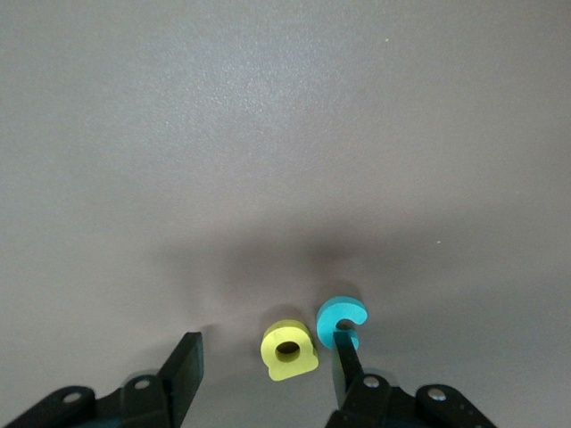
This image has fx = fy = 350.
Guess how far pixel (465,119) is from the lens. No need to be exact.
15 cm.

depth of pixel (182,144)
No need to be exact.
15 cm.

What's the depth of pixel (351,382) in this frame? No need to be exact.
12 cm.

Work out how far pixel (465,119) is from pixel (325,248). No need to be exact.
8 cm.

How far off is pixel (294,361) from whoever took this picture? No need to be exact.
16 cm.

